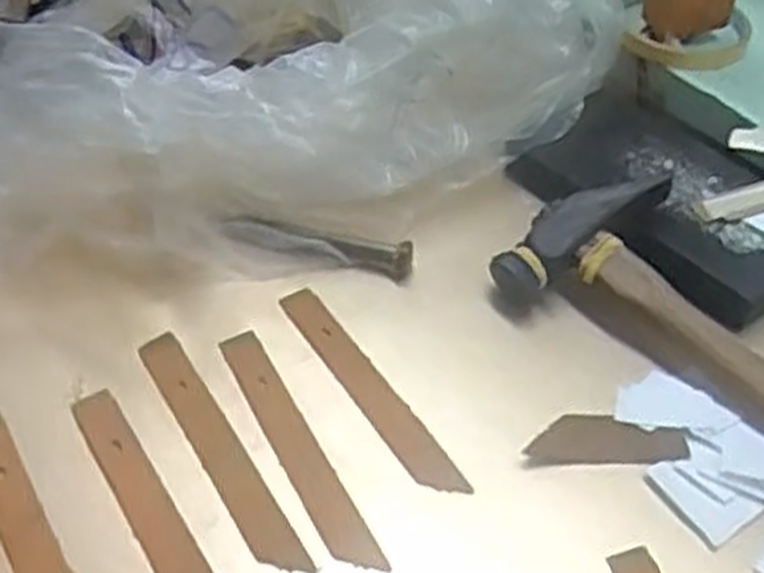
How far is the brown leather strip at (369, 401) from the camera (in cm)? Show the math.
Edge pixels: (295, 292), (450, 493)
Real span ~ 10.9 cm
Span in pixels = sqrt((450 - 295)**2 + (493 - 292)**2) = 254 px
Focal length ~ 950 px
Distance = focal length * real span / span in pixels = 950 * 10.9 / 254 = 40.8 cm
